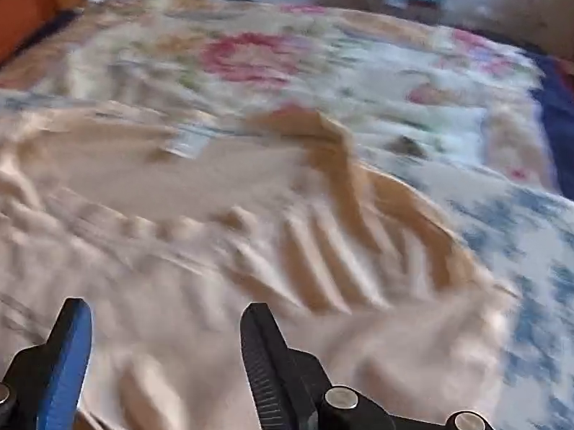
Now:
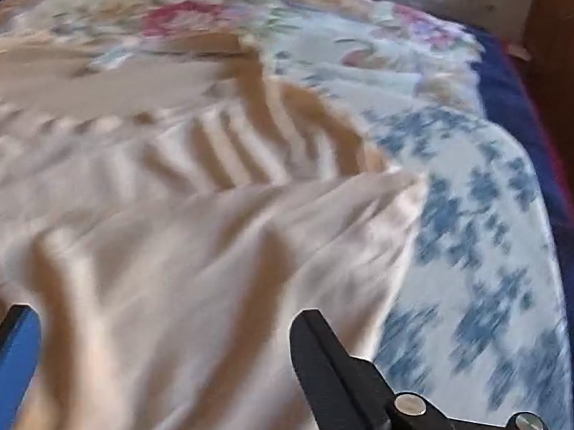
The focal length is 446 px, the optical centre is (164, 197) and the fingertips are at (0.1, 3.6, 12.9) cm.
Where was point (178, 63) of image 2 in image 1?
[260, 148]
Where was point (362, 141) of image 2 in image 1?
[453, 245]
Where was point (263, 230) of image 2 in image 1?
[362, 364]
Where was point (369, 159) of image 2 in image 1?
[460, 265]
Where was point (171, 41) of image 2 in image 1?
[248, 112]
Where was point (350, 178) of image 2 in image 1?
[445, 297]
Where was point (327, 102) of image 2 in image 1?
[417, 199]
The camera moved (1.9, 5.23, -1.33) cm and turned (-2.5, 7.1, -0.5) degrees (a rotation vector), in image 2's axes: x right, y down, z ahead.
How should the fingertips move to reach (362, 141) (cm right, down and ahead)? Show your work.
Same point in image 1: (453, 245)
Lens distortion: too large to triangulate
Depth by eye ≈ 23.7 cm
Right of the camera ≈ 11.4 cm
Down from the camera ≈ -3.2 cm
Offset = (right, down, depth) - fingertips = (11.4, -3.2, 23.7) - (0.1, 3.6, 12.9) = (11.3, -6.8, 10.8) cm
Between the fingers? no
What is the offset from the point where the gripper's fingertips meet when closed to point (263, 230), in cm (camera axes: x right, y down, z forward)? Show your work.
Same point in image 1: (362, 364)
Lens distortion: too large to triangulate
Depth by eye ≈ 20.4 cm
Right of the camera = (x - centre x) * depth / focal length = (263 - 164) * 20.4 / 446 = 4.5 cm
Down from the camera = (y - centre y) * depth / focal length = (230 - 197) * 20.4 / 446 = 1.5 cm
Offset = (right, down, depth) - fingertips = (4.5, 1.5, 20.4) - (0.1, 3.6, 12.9) = (4.4, -2.1, 7.5) cm
Between the fingers? no
